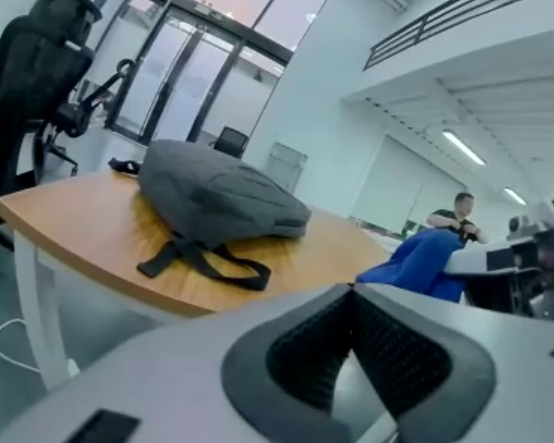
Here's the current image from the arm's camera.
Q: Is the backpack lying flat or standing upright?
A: The backpack is lying flat on the table.
Q: Quick sanity check: the surface at x=271, y=20 more than 7.7 meters out from the camera? Write 1 for yes and 0 for no.
A: 0
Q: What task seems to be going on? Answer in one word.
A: Grasping
Q: Of the two, the backpack at x=219, y=190 and the surface at x=373, y=87, which one is farther back? Use a full sentence.
A: Between the surface at x=373, y=87 and the backpack at x=219, y=190, the one that lies farther from the camera is the surface at x=373, y=87.
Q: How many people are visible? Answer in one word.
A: One
